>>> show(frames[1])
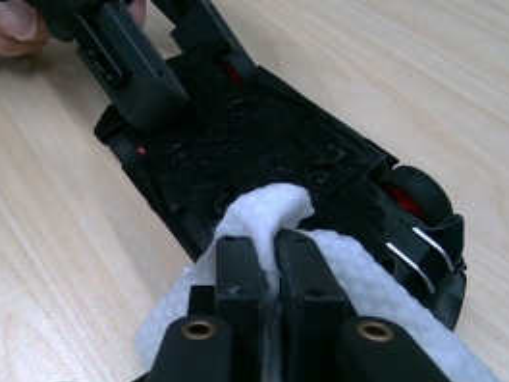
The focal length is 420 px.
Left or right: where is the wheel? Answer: Right
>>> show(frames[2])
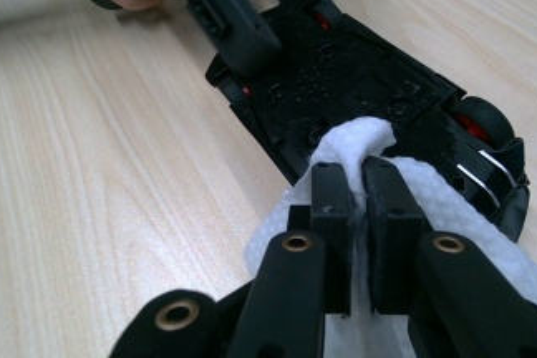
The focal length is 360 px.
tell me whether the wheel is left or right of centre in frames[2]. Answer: Right
